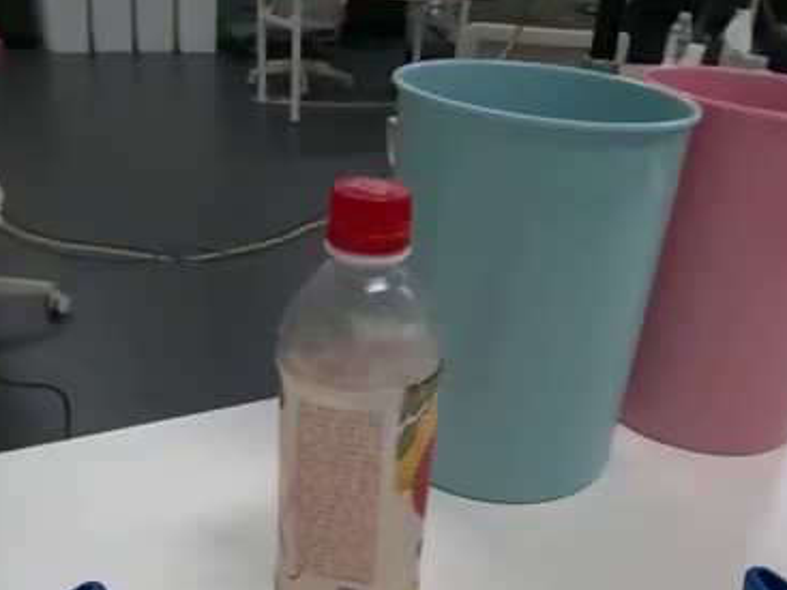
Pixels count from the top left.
For the red cap @ [372, 217], the width is 3 centimetres.
In this photo, of the light blue bin @ [535, 226] and the pink bin @ [770, 209], the one closer to the camera is the light blue bin.
